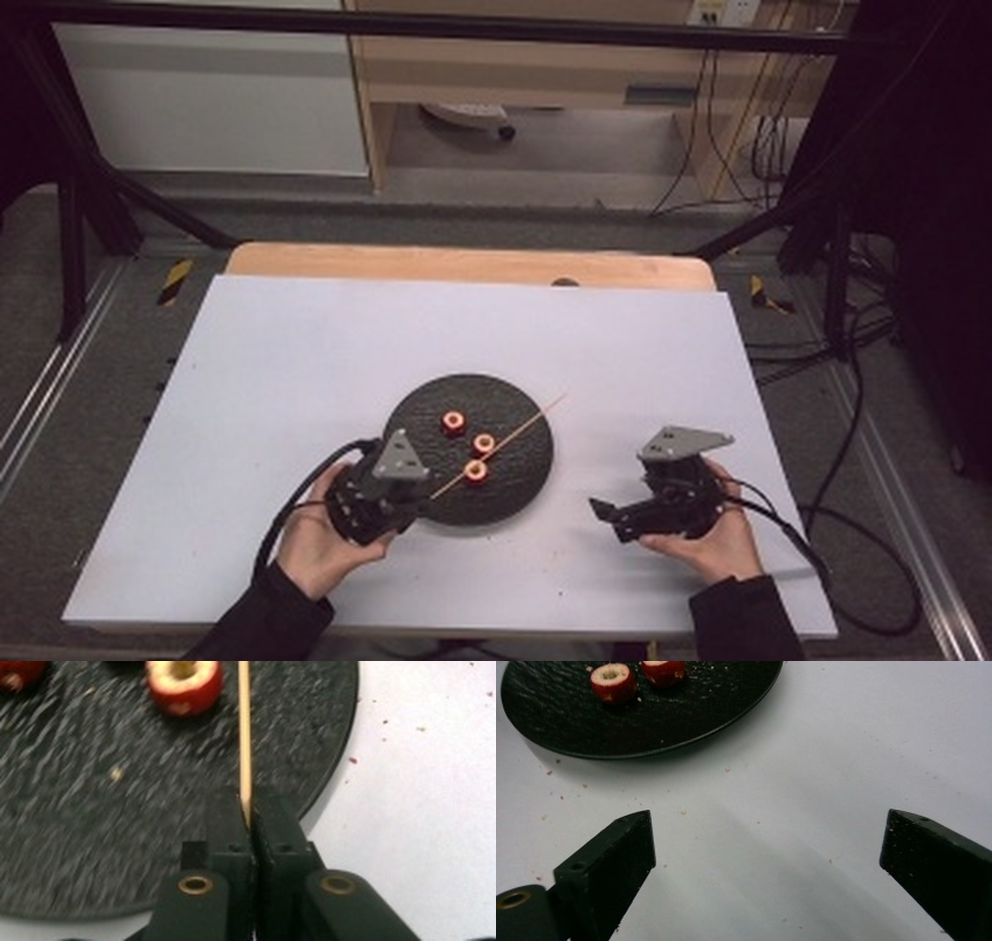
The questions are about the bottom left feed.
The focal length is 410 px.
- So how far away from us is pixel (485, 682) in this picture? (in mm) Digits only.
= 193
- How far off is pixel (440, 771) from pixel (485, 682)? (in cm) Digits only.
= 5.2
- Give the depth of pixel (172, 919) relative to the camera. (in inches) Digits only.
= 2.5
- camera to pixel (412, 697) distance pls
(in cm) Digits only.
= 18.7
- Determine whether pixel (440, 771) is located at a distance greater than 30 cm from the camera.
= No.
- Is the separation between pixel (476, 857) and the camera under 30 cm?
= Yes.
